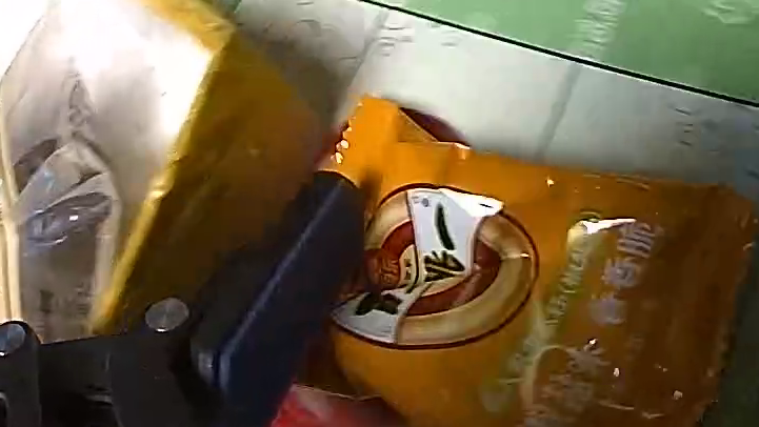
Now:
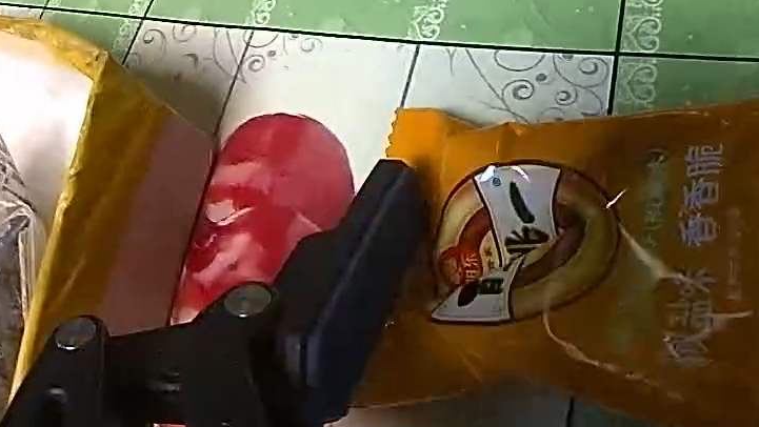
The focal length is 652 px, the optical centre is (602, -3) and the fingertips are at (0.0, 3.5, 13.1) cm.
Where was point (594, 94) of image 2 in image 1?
out of view
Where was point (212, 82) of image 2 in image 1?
[332, 58]
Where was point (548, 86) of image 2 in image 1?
[716, 136]
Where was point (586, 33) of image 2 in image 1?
out of view
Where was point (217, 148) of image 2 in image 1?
[329, 134]
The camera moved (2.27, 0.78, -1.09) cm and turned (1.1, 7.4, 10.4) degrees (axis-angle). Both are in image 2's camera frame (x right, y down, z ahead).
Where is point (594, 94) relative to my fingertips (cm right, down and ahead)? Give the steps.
Match in image 1: out of view, so can't triangulate
Depth ~ 13.7 cm
Right of the camera = (x - centre x) * depth / focal length = (594 - 602) * 13.7 / 652 = -0.2 cm
Down from the camera = (y - centre y) * depth / focal length = (94 - (-3)) * 13.7 / 652 = 2.0 cm
Offset = (right, down, depth) - fingertips = (-0.2, 2.0, 13.7) - (0.0, 3.5, 13.1) = (-0.2, -1.5, 0.6) cm
Between the fingers? maybe
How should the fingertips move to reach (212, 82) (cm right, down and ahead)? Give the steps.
Match in image 1: (332, 58)
Lens distortion: too large to triangulate
Depth ~ 14.5 cm
Right of the camera ~ -10.0 cm
Down from the camera ~ 2.2 cm
Offset = (right, down, depth) - fingertips = (-10.0, 2.2, 14.5) - (0.0, 3.5, 13.1) = (-10.0, -1.3, 1.4) cm
Between the fingers? no
